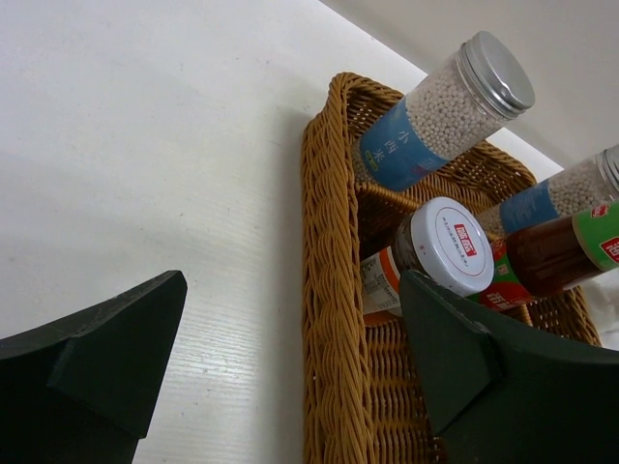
Could you estimate how far point (46, 158) is from the camera? In mm, please. Around 222 mm.
Has point (404, 299) got more than 300 mm of space between it and the camera? Write 1 for yes and 0 for no. 0
How far away does point (314, 155) sit from the point where this was shot? In mm, please. Around 312 mm.
